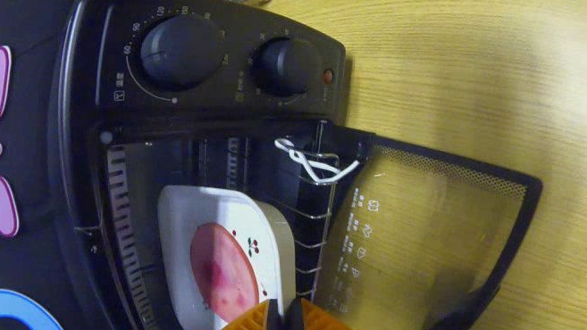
Which sits further from the lens, the toaster oven seen at (93,122) or the wooden table seen at (513,79)?
wooden table
Can you tell if the spot at pixel (448,48) is more than 0.32 m away from the camera?
nope
Going by depth from the camera, is the spot at pixel (516,186) the nearer one relative to the spot at pixel (436,299)?
yep
Any idea how far the wooden table seen at (513,79) is from the toaster oven seen at (93,122) (m)? Just the number.
0.232
How far back from the lens is the spot at pixel (269,43) (m)? Just the number.
0.142
How distant is the spot at pixel (285,0) from the spot at pixel (516,186) (m)? Just the number.
0.266
Between the spot at pixel (285,0) and the spot at pixel (462,191), which is nearer the lens?
spot at pixel (462,191)
